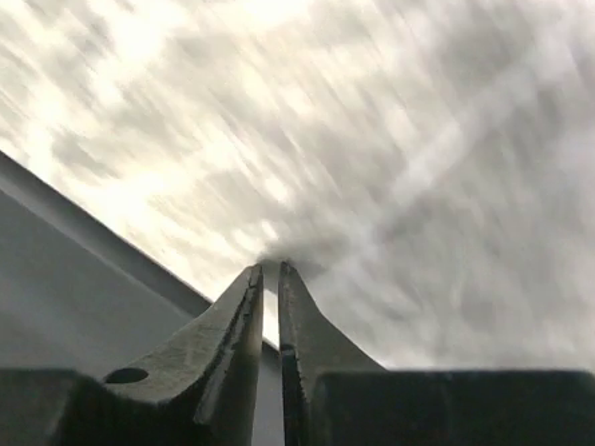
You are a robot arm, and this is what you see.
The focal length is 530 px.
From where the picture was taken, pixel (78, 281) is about 17.6 cm away.
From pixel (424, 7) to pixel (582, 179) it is 4.9 cm.
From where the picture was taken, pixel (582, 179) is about 11.0 cm away.
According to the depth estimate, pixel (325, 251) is 14.1 cm from the camera.
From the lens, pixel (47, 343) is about 20.7 cm away.
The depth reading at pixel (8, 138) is 14.5 cm.
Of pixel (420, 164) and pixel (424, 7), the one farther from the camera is pixel (420, 164).
